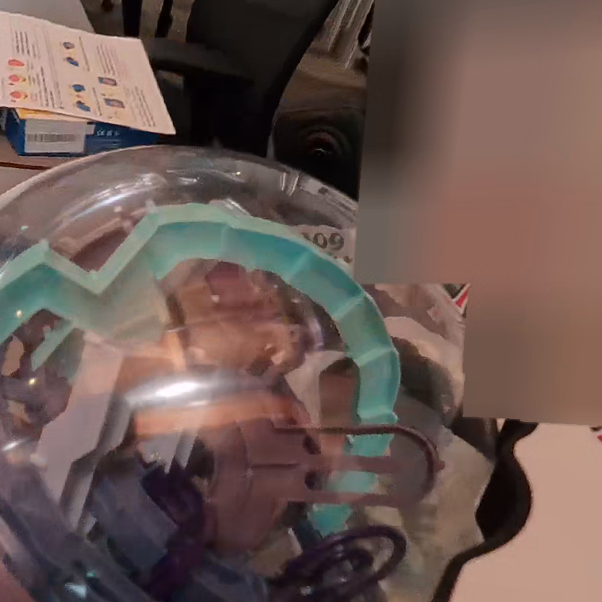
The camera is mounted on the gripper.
Seen from the camera, pixel (466, 564) lies at a depth of 80 millimetres.
The maze ball @ (141, 527) and the teal track @ (240, 236) differ in depth, and the closer of them is the maze ball.
Comparing pixel (63, 291) with pixel (514, 505), the object at greater depth is pixel (63, 291).
